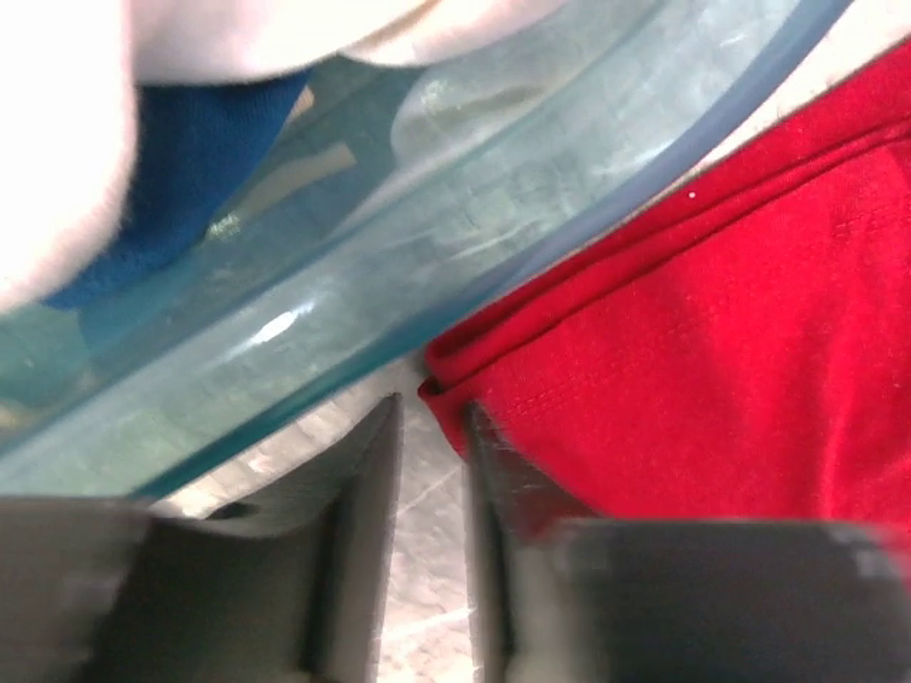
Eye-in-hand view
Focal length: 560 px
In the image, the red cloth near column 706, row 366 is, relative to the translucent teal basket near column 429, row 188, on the right.
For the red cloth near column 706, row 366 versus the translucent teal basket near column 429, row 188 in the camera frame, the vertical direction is down.
